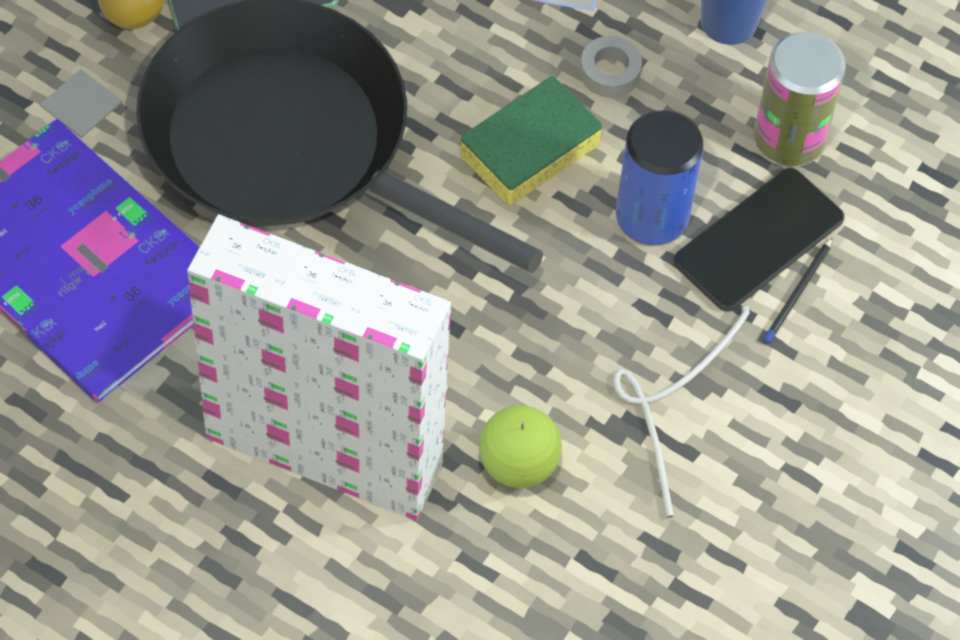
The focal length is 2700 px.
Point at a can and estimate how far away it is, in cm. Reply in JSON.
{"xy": [658, 177], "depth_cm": 228.4}
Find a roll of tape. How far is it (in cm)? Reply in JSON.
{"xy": [615, 52], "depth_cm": 247.2}
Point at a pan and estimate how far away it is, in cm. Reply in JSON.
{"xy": [288, 120], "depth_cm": 243.0}
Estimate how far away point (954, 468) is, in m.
2.282
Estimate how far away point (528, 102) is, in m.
2.416
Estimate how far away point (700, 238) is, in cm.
237.8
